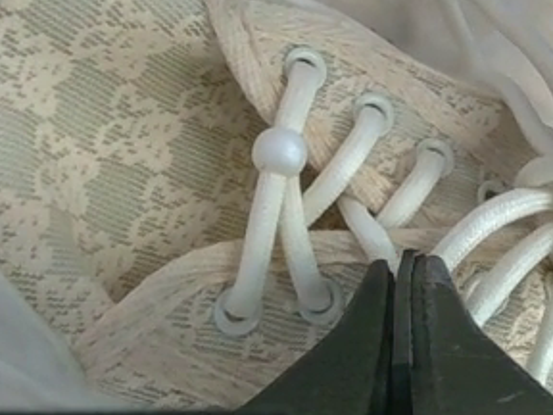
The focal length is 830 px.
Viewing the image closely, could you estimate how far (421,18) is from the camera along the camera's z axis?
22.9cm

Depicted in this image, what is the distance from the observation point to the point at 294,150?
14.8 cm

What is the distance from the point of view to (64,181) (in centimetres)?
14.9

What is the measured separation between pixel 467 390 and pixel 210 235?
8.6 centimetres

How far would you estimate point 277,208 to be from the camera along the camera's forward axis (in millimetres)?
149

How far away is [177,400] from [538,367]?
0.06 metres

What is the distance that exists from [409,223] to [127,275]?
0.176 ft

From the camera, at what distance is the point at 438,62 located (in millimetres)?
231

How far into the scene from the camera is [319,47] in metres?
0.16

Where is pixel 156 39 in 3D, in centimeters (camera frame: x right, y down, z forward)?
(-2.1, -3.0, 15.3)

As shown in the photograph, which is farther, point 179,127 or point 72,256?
point 179,127

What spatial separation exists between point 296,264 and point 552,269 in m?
0.05

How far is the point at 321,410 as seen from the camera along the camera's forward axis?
82 mm

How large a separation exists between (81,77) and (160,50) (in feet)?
0.05

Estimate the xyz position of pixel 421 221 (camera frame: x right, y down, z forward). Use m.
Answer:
(0.029, 0.003, 0.161)

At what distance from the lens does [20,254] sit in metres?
0.14

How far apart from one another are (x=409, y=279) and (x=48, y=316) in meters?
0.06

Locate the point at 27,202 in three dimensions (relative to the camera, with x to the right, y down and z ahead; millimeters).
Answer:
(-38, -1, 138)

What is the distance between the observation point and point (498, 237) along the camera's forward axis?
0.510ft
